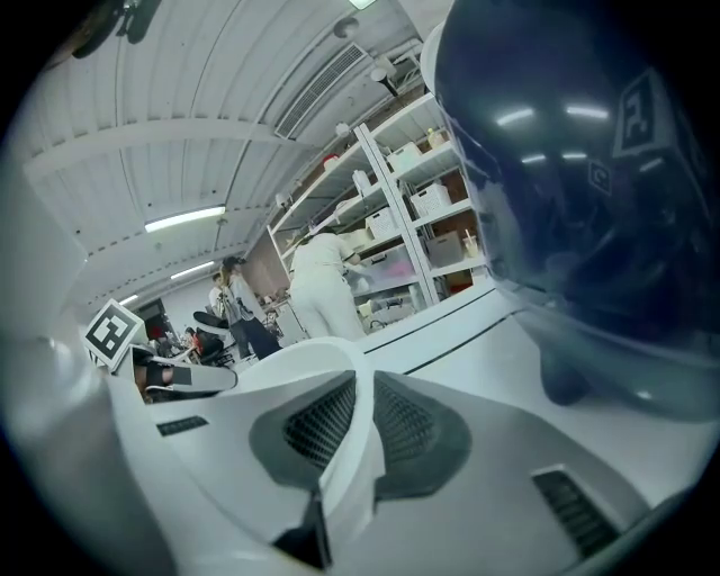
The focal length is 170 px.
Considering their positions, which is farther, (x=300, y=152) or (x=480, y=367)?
(x=300, y=152)

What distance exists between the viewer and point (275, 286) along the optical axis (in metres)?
4.188

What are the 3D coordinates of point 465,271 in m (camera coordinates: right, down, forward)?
(1.011, -0.171, 1.559)

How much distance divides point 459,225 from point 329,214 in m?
1.758

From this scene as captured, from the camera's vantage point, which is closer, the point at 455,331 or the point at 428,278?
the point at 455,331

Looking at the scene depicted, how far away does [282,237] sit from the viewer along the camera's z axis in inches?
97.09

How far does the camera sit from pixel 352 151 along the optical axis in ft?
4.056

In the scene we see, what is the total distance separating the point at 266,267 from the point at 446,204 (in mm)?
4373

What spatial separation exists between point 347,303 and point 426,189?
1053 mm

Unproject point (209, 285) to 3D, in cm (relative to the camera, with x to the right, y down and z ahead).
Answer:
(-490.9, -11.1, 429.5)

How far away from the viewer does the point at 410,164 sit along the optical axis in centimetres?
107.1

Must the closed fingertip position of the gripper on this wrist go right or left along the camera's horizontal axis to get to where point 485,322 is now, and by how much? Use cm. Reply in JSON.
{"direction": "right", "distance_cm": 15.1}

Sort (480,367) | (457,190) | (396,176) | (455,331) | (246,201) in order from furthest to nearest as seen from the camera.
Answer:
1. (246,201)
2. (457,190)
3. (396,176)
4. (455,331)
5. (480,367)

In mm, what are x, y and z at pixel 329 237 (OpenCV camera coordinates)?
(-262, -376, 1215)

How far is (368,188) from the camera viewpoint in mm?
1429

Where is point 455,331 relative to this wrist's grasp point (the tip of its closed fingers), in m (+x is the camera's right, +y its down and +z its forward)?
(0.119, 0.000, 0.087)

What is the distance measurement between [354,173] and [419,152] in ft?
1.967

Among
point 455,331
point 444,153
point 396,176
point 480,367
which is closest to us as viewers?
point 480,367

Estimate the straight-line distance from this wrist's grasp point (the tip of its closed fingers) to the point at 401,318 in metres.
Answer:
1.375

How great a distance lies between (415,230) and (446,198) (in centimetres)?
40.2

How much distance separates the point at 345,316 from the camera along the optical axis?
1058 mm

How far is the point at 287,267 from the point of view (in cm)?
247.2

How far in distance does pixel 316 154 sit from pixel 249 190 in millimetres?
1430

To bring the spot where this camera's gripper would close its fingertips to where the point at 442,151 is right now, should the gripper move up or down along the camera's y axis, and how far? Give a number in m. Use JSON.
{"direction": "up", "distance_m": 0.987}

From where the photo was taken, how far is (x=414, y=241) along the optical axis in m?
1.269

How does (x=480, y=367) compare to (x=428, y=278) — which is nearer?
(x=480, y=367)

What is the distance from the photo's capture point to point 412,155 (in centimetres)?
104.9
